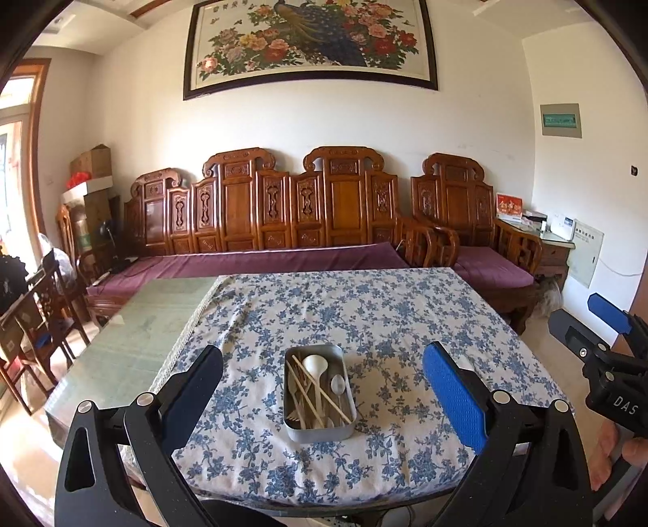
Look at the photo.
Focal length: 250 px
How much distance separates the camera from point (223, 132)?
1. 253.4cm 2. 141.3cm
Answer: 2.
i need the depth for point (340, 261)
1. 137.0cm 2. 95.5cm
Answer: 1.
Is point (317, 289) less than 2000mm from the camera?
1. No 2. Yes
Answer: 2.
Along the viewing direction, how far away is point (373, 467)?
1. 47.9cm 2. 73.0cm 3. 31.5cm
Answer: 3.
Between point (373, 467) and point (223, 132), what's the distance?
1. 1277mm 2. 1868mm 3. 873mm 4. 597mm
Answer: 2.
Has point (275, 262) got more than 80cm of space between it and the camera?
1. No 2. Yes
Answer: 2.
